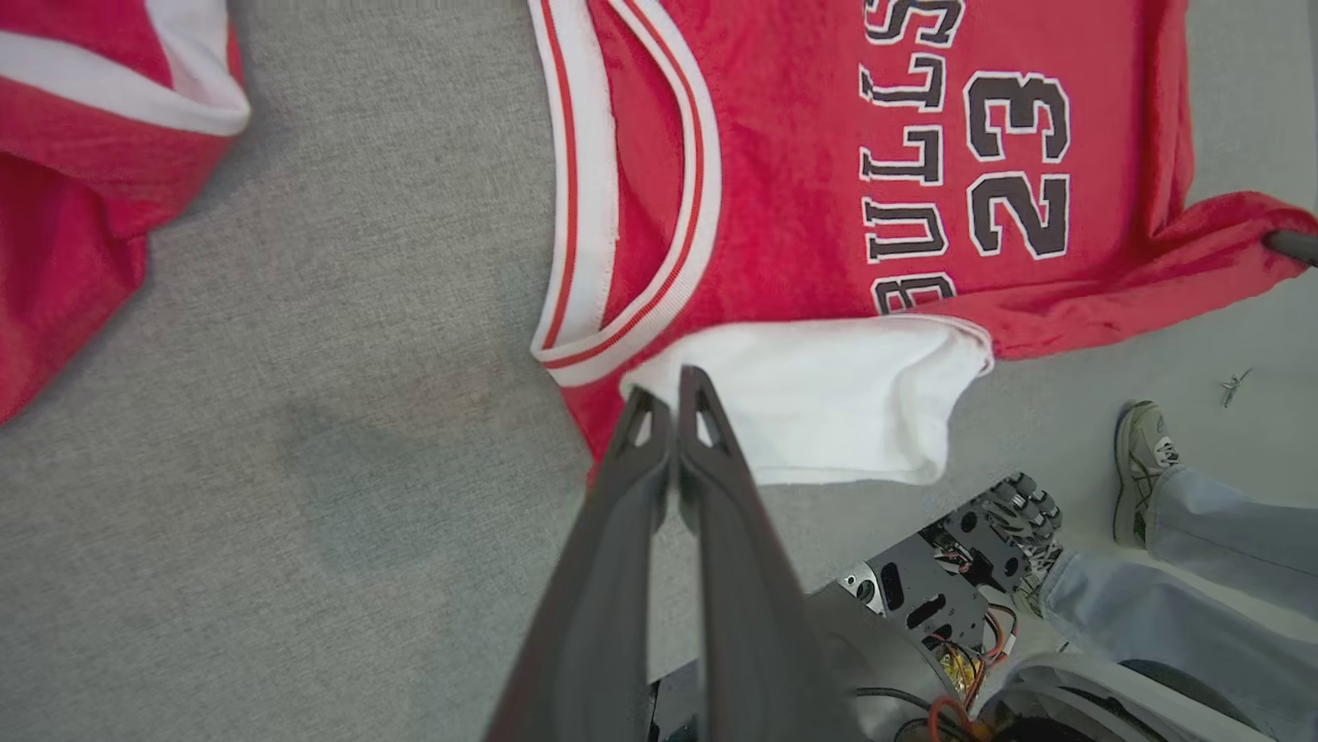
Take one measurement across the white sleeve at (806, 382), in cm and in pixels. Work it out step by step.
Real size: about 5.0 cm
Edges: (806, 322), (806, 482)
Size in the image = 482 - 322 = 160 px
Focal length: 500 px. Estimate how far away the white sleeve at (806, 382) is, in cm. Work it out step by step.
Distance from the camera = focal length * real size / size in the image = 500 * 5.0 / 160 = 15.6 cm
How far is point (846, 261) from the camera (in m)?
0.228
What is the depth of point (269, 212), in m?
0.155
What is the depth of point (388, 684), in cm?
18.8
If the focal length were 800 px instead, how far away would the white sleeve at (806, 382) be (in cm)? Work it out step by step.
Distance from the camera = focal length * real size / size in the image = 800 * 5.0 / 160 = 25.0 cm
